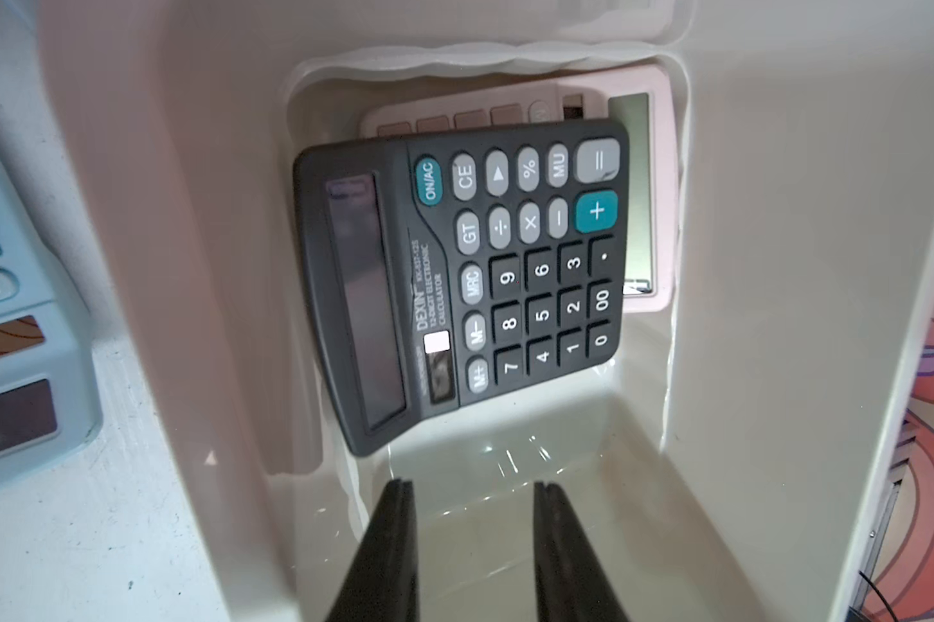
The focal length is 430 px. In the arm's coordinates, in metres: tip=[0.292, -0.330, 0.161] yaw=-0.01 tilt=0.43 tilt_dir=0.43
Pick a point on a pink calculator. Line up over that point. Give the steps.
Pink calculator: at (661, 187)
Going straight down, the gripper lands at: (413, 331)
Error right in the picture ≈ 0.135 m
Error up in the picture ≈ 0.047 m
Picture right, in the arm's axes = (cos(yaw), sin(yaw)) = (cos(-0.01), sin(-0.01)) = (1.000, -0.010)
Picture up, in the arm's axes = (-sin(yaw), cos(yaw)) = (0.010, 1.000)
Move = error right × picture right + error up × picture up = 0.135 × (1.000, -0.010) + 0.047 × (0.010, 1.000) = (0.135, 0.046) m
Target = tip + move = (0.292, -0.330) + (0.135, 0.046) = (0.427, -0.284) m
Length of the move = √(0.135² + 0.046²) = 0.143 m
Lined up before moving (within 0.02 m)? 0.143 ≥ 0.02, so no
